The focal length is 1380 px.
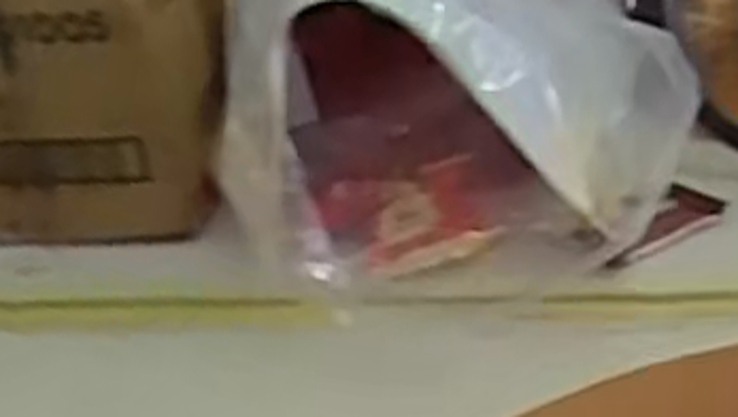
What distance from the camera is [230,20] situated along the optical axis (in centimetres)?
57.9

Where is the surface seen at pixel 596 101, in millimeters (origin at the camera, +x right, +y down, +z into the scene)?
(104, -49, 631)

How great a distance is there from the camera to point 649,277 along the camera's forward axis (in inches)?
24.75

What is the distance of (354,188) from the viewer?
693mm

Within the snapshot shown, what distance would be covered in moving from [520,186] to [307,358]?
0.137 meters

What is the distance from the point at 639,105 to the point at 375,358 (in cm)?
17.2

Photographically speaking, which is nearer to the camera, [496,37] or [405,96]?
[496,37]

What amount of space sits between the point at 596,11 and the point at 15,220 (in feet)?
1.045

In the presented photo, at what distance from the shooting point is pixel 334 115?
0.691m

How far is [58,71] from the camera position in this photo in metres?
0.679

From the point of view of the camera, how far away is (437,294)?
25.45 inches

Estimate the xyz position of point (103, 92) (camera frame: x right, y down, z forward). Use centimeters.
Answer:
(-12.7, -5.5, 67.5)

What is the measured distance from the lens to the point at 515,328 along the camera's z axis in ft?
2.035

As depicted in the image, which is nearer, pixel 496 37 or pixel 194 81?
pixel 496 37

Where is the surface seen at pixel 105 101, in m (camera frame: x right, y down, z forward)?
(-0.127, -0.051, 0.676)

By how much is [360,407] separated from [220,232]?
0.147m

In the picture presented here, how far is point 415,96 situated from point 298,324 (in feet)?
0.403

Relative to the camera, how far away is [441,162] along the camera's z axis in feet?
2.313

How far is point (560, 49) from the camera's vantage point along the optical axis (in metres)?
0.621

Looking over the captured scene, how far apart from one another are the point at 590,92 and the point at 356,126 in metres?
0.127

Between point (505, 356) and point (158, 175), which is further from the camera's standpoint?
point (158, 175)
